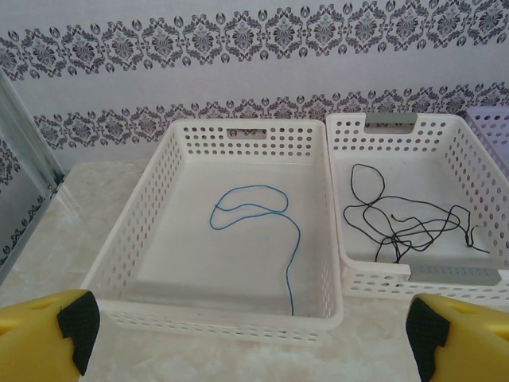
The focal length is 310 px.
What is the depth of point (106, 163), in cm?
59.7
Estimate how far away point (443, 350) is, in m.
0.078
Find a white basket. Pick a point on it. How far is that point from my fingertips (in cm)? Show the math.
Where the fingertips would meet: pixel (251, 307), depth ≈ 9.4 cm
White basket: pixel (167, 274), depth ≈ 40.8 cm
Forward = object depth - fingertip depth = 40.8 - 9.4 = 31.4 cm
Right of the fingertips ≈ -10.8 cm
Down from the fingertips ≈ 7.1 cm
Straight-line distance = sqrt(forward^2 + right^2 + down^2) = sqrt(31.4^2 + (-10.8)^2 + 7.1^2) = 34.0 cm
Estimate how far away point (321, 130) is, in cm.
49.0
